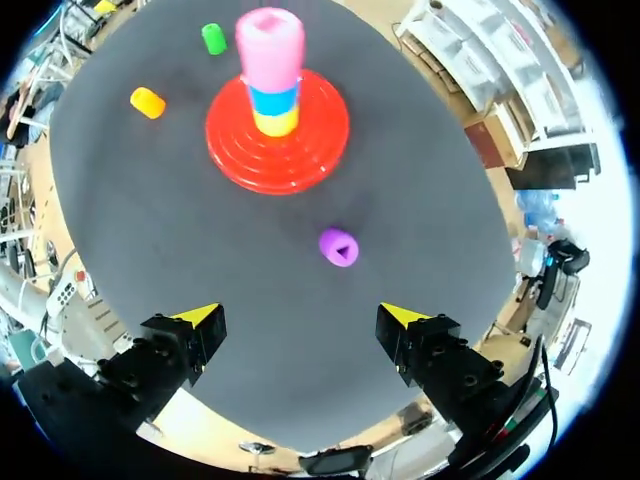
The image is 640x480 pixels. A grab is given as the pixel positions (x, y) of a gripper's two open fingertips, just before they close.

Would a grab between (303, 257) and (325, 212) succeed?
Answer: No

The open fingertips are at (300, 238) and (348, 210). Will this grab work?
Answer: No

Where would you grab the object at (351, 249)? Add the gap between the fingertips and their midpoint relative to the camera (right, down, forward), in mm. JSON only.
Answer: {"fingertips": [[321, 263], [350, 226]], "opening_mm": 53, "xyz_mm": [30, 12, 235]}

